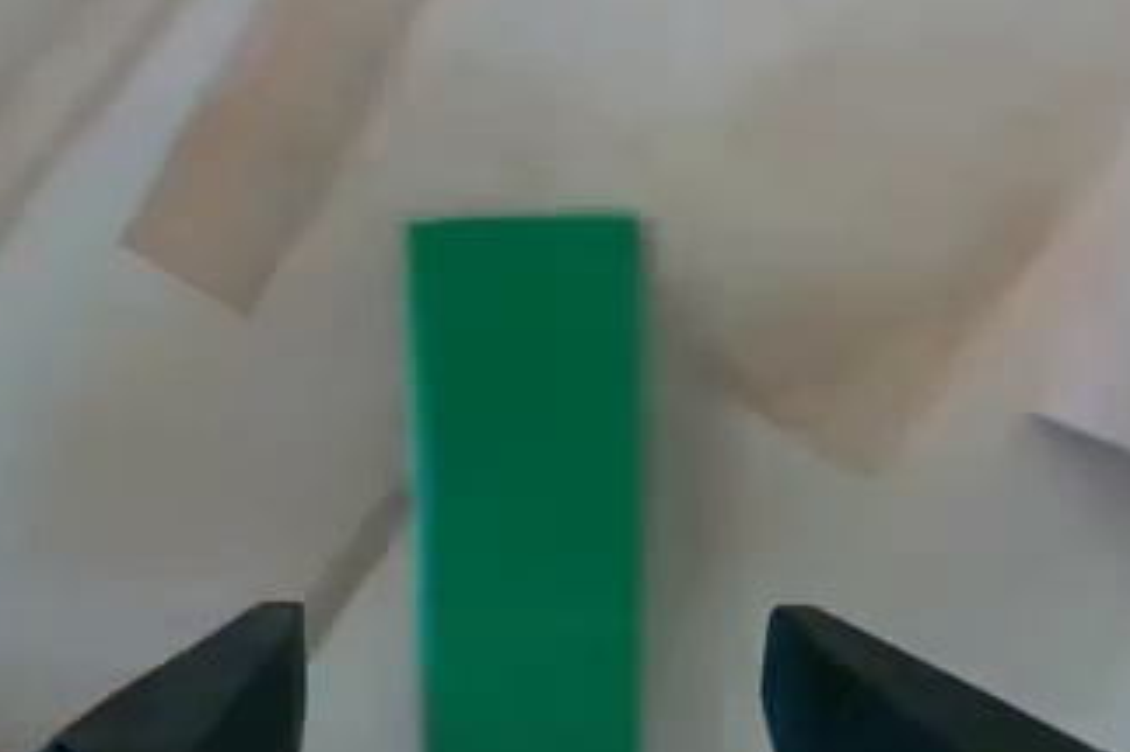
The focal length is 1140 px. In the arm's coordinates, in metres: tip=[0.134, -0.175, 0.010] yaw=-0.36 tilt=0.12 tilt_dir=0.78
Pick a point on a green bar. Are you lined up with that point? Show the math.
Green bar: at (526, 540)
Where the gripper would land: (539, 614)
Error right in the image ~ -0.001 m
Error up in the image ~ 0.008 m
Image right, in the arm's axes = (cos(yaw), sin(yaw)) = (cos(-0.36), sin(-0.36)) = (0.936, -0.352)
Image up, in the arm's axes = (-sin(yaw), cos(yaw)) = (0.352, 0.936)
Move = error right * image right + error up * image up = -0.001 * (0.936, -0.352) + 0.008 * (0.352, 0.936) = (0.002, 0.008) m
Target = tip + move = (0.134, -0.175) + (0.002, 0.008) = (0.136, -0.167) m
Length of the move = sqrt(0.002**2 + 0.008**2) = 0.008 m
Lined up (within 0.02 m)? 0.008 < 0.02, so yes
